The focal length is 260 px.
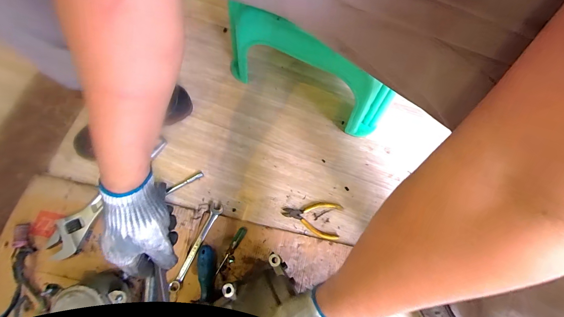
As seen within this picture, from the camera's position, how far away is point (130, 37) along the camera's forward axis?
0.225 metres

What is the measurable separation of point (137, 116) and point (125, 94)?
23mm

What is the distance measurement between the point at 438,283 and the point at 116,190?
305 millimetres

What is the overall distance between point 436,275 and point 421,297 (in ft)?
0.092

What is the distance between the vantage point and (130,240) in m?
0.288

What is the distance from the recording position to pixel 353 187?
1.767 ft

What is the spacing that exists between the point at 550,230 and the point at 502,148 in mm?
46

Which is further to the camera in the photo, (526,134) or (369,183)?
(369,183)

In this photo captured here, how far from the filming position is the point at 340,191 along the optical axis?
53.7 cm

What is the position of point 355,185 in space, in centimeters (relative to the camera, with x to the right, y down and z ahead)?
(15.2, 5.7, 54.0)

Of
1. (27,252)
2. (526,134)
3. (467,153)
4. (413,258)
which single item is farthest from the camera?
(27,252)

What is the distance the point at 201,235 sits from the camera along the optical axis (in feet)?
1.638

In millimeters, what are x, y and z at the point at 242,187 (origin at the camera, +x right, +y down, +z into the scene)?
(-81, 59, 535)

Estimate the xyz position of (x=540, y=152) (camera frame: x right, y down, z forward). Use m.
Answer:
(0.124, -0.003, 0.125)

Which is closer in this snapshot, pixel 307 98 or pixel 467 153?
pixel 467 153

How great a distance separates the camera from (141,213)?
0.291 m

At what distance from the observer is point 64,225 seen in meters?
0.476

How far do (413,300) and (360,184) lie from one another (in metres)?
0.350

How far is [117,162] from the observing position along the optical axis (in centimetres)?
26.9

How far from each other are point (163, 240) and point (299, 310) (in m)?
0.179

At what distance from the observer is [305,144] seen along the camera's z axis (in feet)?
1.845

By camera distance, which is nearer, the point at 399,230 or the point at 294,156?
the point at 399,230

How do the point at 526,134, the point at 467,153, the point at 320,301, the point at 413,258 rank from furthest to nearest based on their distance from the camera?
the point at 320,301, the point at 413,258, the point at 467,153, the point at 526,134
